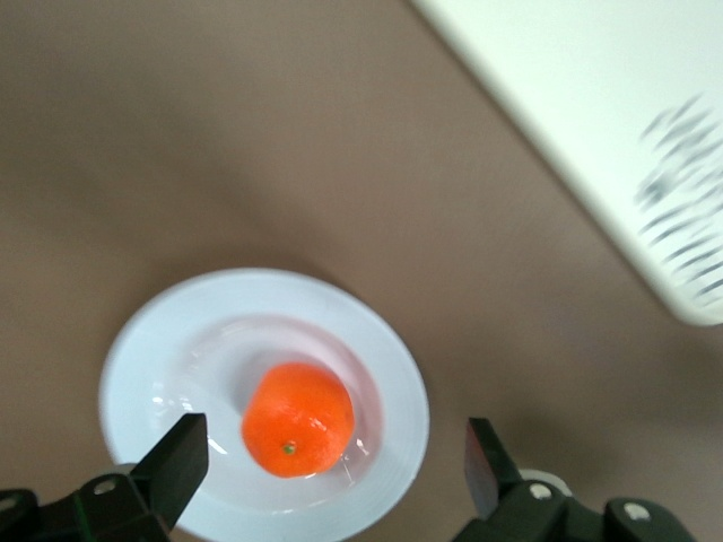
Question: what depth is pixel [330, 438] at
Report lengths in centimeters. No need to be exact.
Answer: ~25 centimeters.

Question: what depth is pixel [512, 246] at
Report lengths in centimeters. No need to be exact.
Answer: ~28 centimeters.

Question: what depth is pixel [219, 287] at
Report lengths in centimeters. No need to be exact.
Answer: ~27 centimeters.

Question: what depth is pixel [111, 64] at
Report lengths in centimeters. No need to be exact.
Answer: ~26 centimeters.

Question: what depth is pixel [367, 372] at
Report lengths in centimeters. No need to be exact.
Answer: ~29 centimeters.

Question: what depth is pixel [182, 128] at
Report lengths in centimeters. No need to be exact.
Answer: ~27 centimeters.

